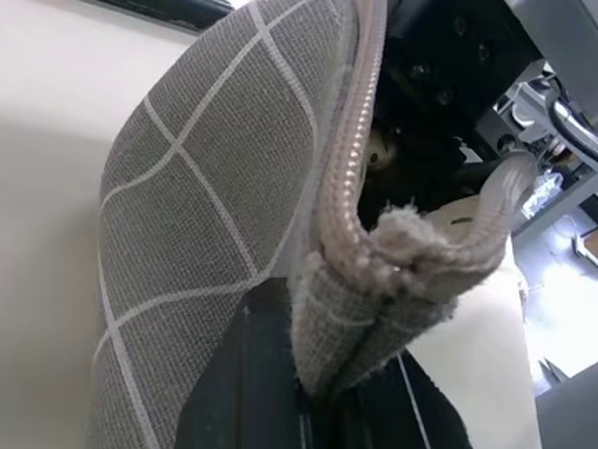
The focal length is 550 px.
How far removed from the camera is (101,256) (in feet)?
0.44

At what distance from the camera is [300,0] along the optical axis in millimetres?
122

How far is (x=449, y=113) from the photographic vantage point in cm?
16.0

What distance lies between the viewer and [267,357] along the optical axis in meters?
0.07

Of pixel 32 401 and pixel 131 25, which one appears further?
pixel 131 25

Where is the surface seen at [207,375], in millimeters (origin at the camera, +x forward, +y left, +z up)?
(64, 11, -18)

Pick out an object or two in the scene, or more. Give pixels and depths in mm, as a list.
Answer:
- grey plaid pouch (203, 288): 109 mm

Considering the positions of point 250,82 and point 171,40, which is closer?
point 250,82

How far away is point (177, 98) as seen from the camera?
0.438 ft

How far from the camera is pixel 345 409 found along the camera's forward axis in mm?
63

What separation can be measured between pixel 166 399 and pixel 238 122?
0.202 ft

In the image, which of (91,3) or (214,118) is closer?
(214,118)

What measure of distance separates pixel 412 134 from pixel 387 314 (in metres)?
0.12

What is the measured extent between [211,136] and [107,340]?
0.05 meters

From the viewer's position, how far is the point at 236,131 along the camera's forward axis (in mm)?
121

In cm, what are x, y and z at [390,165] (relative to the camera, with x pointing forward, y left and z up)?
(17.3, -2.8, 1.8)

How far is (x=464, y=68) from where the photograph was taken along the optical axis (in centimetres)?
14.9

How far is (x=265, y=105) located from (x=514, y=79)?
0.07 m
